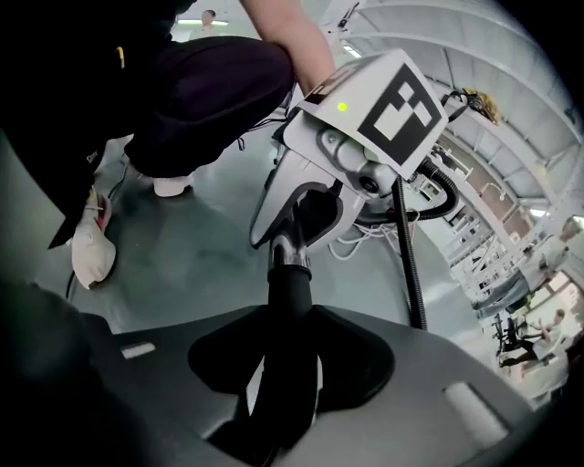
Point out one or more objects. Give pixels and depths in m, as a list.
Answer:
- black cuff [290, 293]: 0.102 m

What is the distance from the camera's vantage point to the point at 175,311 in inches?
6.22

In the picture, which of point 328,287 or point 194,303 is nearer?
point 194,303

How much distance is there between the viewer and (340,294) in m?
0.26

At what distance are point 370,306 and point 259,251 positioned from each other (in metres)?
0.27

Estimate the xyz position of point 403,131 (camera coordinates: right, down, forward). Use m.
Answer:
(0.077, -0.072, 0.065)

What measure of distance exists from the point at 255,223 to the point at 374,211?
1.628 ft

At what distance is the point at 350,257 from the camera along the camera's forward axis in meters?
0.33

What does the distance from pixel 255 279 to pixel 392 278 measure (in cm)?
36.0

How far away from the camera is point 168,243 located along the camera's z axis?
0.720ft

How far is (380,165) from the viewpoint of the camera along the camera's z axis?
0.09m

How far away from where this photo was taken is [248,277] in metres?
0.23

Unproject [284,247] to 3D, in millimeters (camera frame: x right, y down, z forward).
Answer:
(-6, 10, 116)

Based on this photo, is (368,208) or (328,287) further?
(368,208)

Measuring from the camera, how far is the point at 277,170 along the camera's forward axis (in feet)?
0.34

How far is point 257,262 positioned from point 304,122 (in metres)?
0.23

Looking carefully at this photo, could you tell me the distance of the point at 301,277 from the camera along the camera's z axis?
11.0 centimetres

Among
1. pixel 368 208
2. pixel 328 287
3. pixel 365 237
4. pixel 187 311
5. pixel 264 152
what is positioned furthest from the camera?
pixel 264 152
